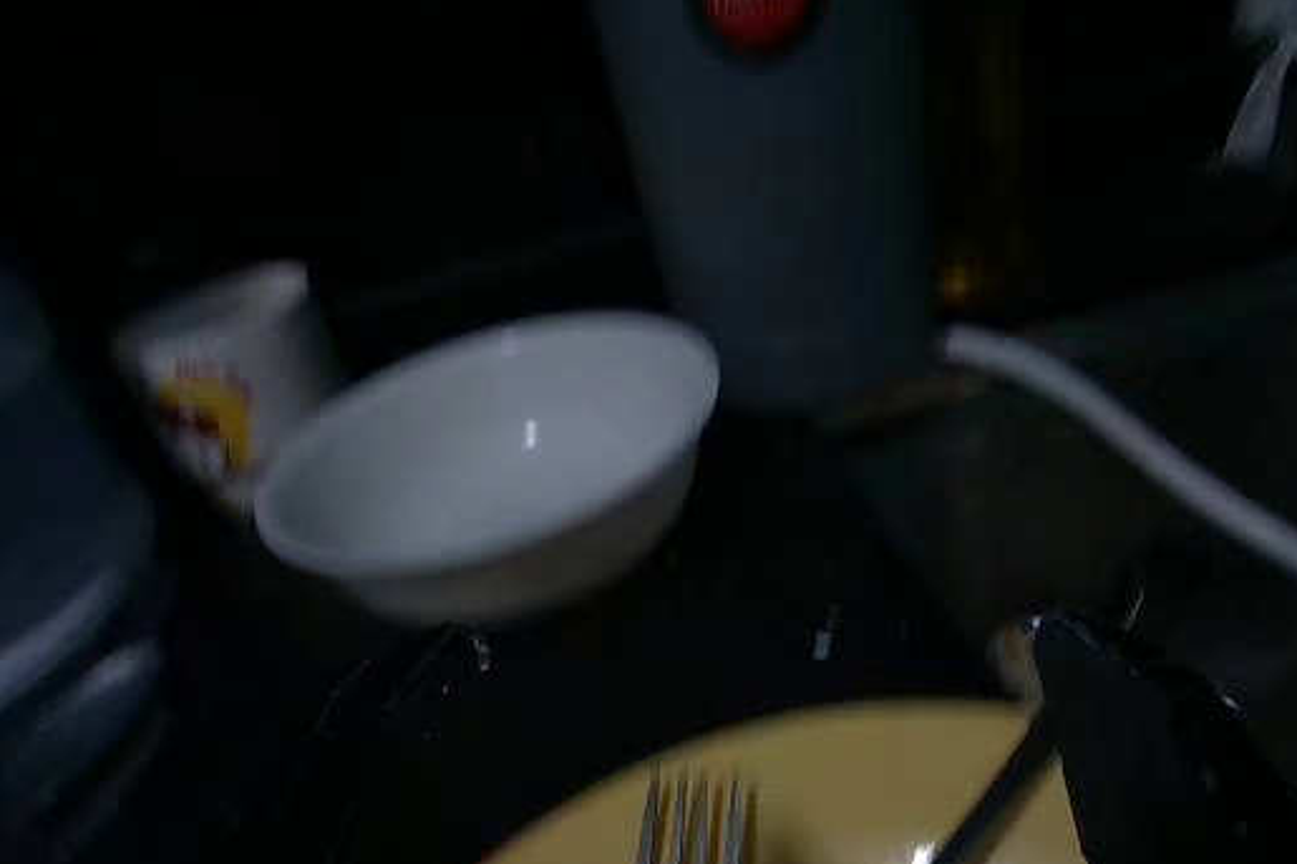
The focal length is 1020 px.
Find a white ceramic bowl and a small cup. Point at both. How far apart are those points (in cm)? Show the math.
White ceramic bowl: pixel (512, 464), depth ≈ 36.9 cm
Small cup: pixel (232, 363), depth ≈ 38.1 cm
Difference in the image plane ≈ 11.5 cm
Depth difference = 38.1 − 36.9 = 1.2 cm
Straight-line distance = √(difference in the image plane² + depth difference²) = √(11.5² + 1.2²) = 11.6 cm
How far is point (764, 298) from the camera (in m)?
0.375
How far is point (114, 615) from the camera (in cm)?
35.5
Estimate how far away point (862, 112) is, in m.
0.342
